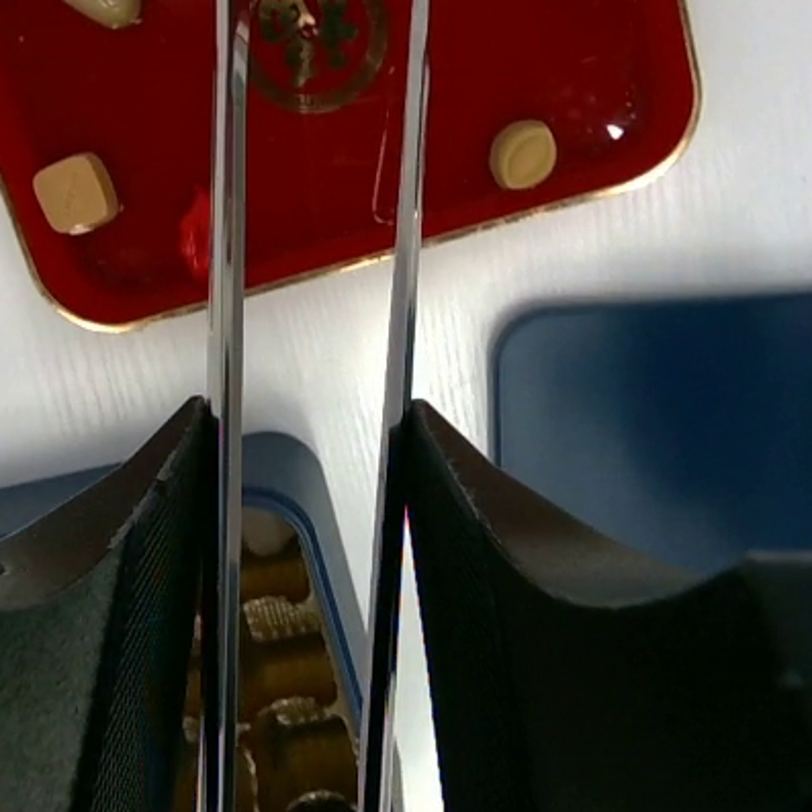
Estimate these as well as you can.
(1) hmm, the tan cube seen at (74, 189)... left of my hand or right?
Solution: That's left.
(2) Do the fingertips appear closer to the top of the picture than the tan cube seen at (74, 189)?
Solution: No.
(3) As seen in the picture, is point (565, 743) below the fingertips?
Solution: Yes.
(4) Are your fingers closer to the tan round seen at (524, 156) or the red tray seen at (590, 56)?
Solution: The tan round is the nearer one.
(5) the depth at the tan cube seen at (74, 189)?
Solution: 288 millimeters.
